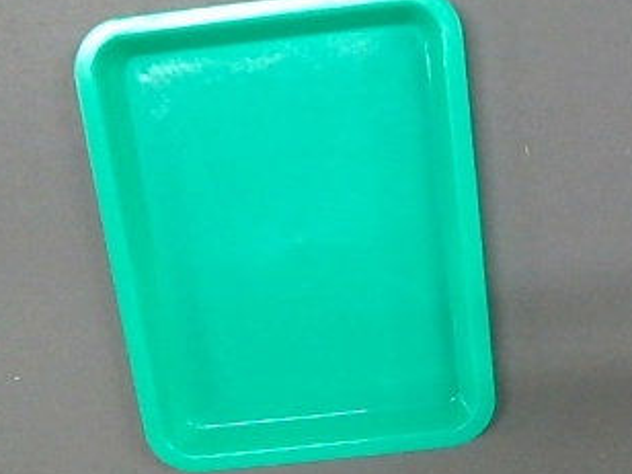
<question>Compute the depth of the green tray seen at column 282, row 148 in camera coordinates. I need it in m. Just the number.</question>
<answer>0.575</answer>
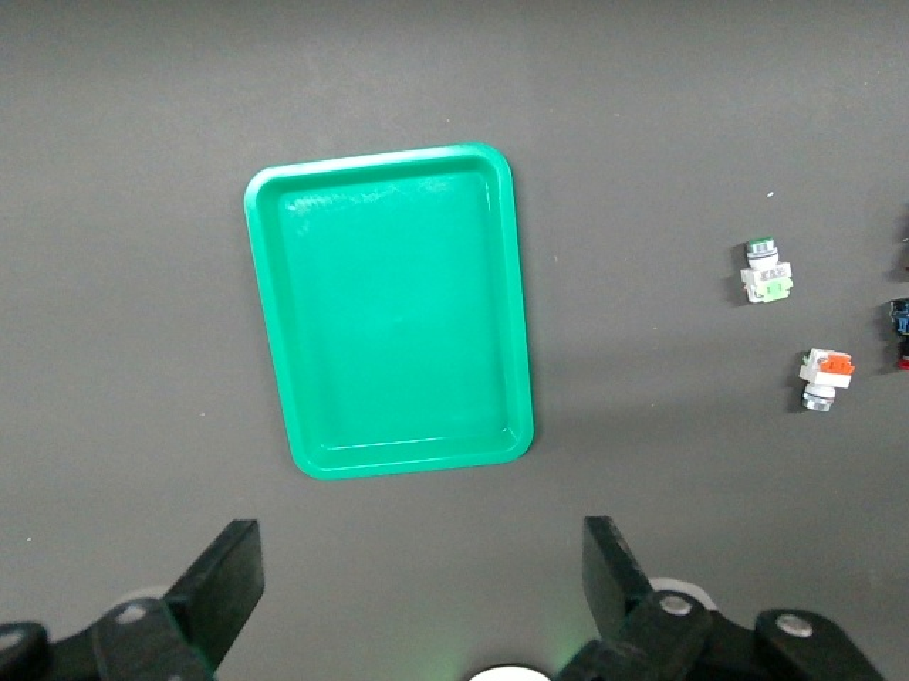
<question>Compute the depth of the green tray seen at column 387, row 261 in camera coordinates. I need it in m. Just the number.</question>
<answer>0.578</answer>
